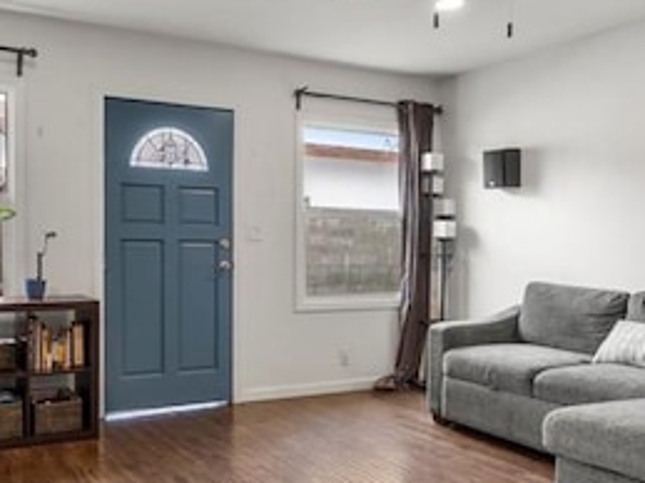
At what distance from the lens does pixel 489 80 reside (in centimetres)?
546

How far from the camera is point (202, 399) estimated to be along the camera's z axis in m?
4.57

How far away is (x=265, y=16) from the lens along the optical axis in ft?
13.3

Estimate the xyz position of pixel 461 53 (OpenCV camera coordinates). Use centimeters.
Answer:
(97, -139, 509)

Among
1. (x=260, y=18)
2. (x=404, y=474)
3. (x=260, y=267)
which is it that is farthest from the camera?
(x=260, y=267)

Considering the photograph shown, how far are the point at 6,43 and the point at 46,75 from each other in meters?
0.30

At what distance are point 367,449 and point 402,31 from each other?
2639 mm

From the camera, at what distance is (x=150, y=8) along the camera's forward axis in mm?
3800

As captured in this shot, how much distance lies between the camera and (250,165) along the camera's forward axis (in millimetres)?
4809

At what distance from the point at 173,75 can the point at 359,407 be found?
8.73 ft

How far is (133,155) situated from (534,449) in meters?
2.98

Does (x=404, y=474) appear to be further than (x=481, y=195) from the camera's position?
No

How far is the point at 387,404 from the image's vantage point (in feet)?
16.1

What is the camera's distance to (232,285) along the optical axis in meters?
4.72

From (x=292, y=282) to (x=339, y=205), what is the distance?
0.77 m

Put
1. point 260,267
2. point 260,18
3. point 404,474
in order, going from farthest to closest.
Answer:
1. point 260,267
2. point 260,18
3. point 404,474

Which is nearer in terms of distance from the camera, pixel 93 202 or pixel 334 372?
pixel 93 202

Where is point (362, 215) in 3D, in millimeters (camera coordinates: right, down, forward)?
(272, -216, 5472)

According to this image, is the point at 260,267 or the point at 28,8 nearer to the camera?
the point at 28,8

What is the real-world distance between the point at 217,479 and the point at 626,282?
9.58 ft

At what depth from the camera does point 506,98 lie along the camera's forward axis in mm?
5328

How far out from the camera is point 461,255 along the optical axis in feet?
18.6

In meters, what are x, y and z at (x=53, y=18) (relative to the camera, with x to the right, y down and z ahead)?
(-1.69, -1.40, 3.88)
